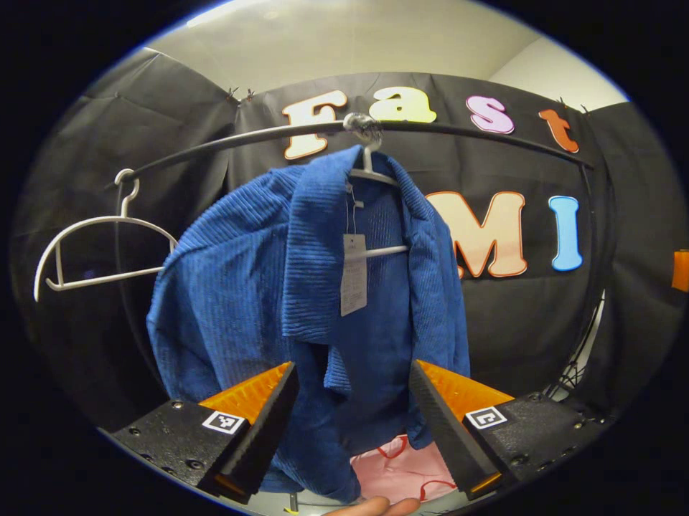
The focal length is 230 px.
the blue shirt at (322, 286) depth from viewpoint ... 15.3 cm
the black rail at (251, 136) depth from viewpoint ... 21.8 cm
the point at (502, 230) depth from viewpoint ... 57.8 cm
